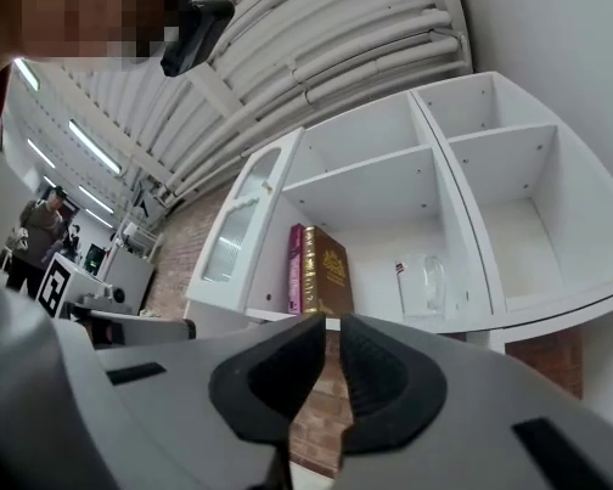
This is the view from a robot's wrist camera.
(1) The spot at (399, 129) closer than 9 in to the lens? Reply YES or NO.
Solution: NO
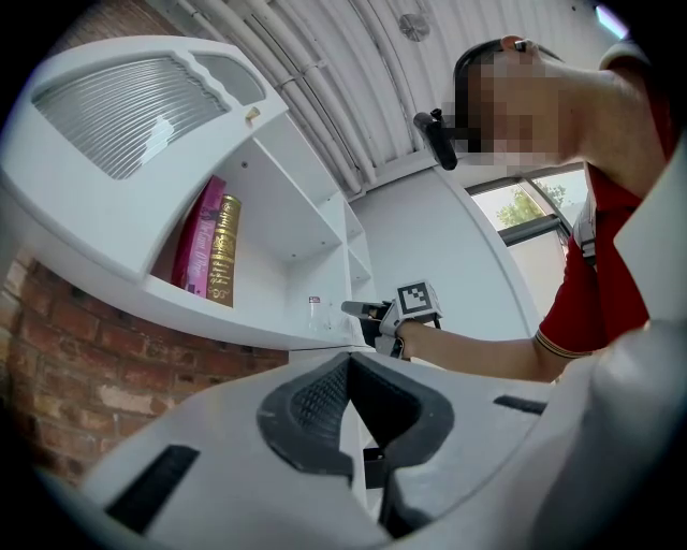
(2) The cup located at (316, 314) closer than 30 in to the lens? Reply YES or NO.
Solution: YES
